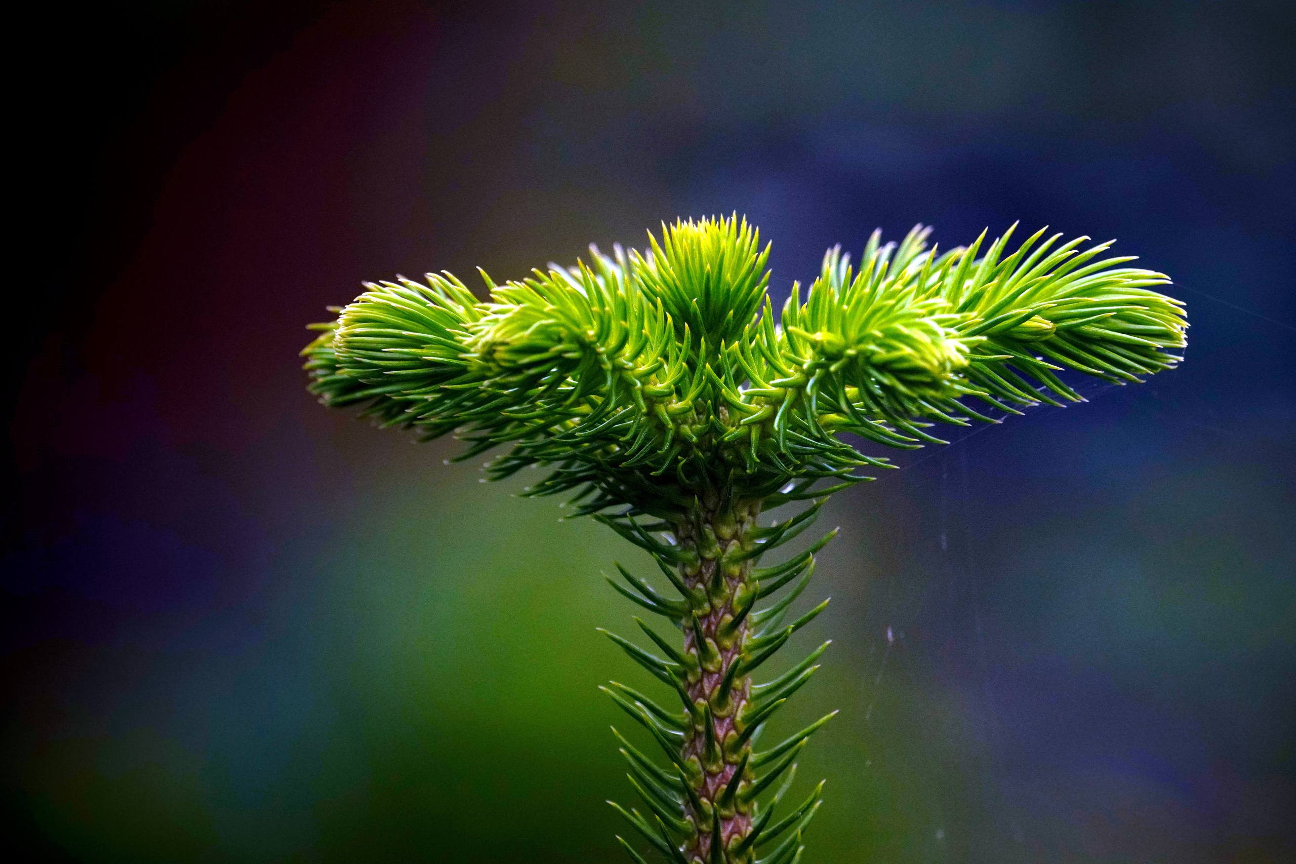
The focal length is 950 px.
The distance between the lens and the vertical stem seen at (x=717, y=675) is 13.5 cm.
